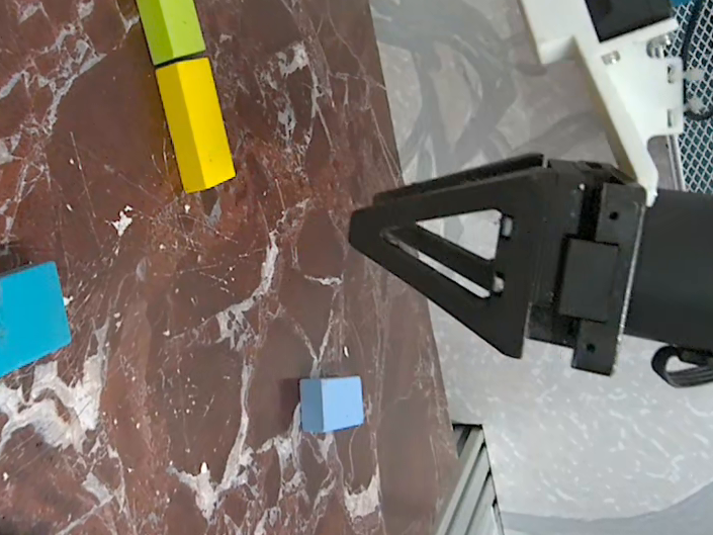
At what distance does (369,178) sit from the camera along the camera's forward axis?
58.3cm

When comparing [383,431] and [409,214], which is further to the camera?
[383,431]

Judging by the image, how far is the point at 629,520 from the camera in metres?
0.78

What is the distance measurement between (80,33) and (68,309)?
11.3cm

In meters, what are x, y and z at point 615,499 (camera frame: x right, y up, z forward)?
(0.234, -0.206, 0.780)

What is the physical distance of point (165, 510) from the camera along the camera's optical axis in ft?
0.99

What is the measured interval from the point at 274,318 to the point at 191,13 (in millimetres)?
172

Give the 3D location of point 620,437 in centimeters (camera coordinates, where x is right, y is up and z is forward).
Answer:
(23.5, -14.6, 76.1)

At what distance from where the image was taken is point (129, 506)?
278 millimetres

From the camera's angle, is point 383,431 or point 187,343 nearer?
point 187,343

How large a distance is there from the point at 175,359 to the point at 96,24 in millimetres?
150

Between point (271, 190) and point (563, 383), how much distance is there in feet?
1.46

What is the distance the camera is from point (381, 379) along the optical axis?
55.8 cm

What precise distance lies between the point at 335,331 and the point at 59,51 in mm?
281

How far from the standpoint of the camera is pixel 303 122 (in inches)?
18.69

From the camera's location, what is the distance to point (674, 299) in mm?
293

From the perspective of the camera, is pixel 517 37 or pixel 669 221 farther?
pixel 517 37

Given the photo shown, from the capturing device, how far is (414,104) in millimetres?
740

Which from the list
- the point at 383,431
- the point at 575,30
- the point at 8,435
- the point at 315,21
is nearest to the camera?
the point at 8,435

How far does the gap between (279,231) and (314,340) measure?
0.07 metres

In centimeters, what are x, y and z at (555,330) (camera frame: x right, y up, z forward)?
(7.0, -2.0, 29.0)

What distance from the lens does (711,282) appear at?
0.951 feet

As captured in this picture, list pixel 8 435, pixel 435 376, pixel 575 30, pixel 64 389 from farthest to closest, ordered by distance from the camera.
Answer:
pixel 435 376 > pixel 575 30 > pixel 64 389 > pixel 8 435
